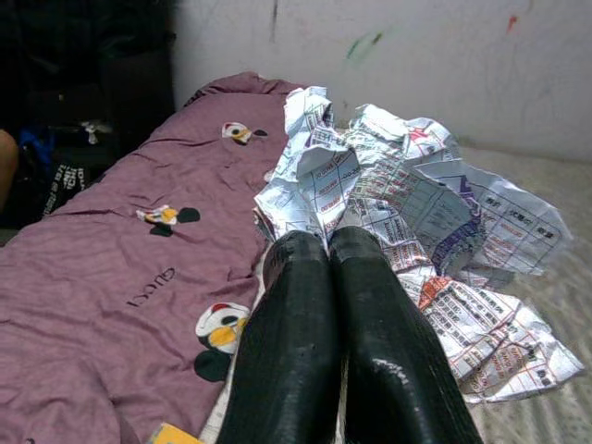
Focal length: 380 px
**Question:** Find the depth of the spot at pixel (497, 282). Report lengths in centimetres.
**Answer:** The estimated depth of the spot at pixel (497, 282) from the camera is 13.8 cm.

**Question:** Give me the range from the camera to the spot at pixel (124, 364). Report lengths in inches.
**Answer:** From the lens, the spot at pixel (124, 364) is about 19.9 in away.

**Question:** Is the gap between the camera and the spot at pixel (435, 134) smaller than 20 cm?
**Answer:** Yep.

